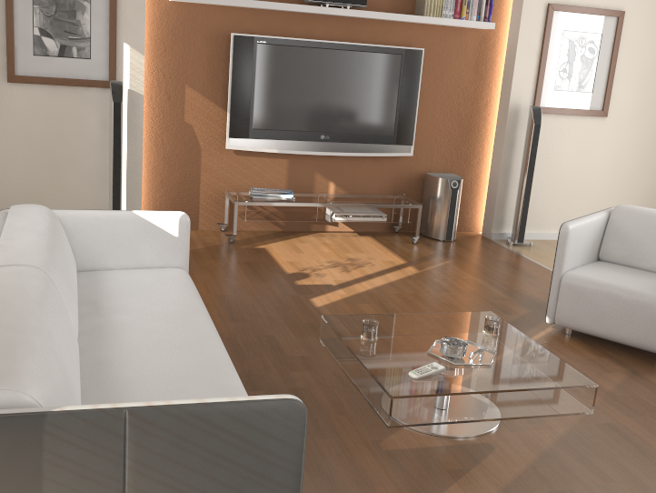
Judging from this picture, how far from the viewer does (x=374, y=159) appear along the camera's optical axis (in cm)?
683

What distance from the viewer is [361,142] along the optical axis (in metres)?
6.65

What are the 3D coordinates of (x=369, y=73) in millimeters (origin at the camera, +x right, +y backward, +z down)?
(333, -6528, -1394)

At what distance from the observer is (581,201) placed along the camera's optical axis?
7249 mm

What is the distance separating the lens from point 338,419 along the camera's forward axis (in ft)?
11.2

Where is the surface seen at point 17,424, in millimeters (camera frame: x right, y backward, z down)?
(-721, -1857, 413)

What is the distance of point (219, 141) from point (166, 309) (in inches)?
124

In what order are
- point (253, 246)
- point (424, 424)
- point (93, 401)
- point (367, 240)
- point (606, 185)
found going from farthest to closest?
1. point (606, 185)
2. point (367, 240)
3. point (253, 246)
4. point (424, 424)
5. point (93, 401)

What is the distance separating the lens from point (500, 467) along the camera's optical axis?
313 centimetres

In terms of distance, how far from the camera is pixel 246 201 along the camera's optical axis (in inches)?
243

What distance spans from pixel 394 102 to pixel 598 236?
2.29 m

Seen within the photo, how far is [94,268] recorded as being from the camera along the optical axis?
399cm

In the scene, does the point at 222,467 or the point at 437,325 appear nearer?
the point at 222,467

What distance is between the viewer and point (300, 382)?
3.77 metres

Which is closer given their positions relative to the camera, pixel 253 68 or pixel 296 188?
pixel 253 68

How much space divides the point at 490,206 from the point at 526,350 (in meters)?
3.65

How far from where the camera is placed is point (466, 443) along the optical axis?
331 centimetres

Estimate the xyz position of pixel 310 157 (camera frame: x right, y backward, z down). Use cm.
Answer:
(-15, -666, -73)

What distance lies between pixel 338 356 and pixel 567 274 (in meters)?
1.73

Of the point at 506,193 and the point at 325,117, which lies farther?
the point at 506,193

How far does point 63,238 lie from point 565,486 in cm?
237

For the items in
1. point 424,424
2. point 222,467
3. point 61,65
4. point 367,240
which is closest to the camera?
point 222,467

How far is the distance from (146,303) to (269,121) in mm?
3129
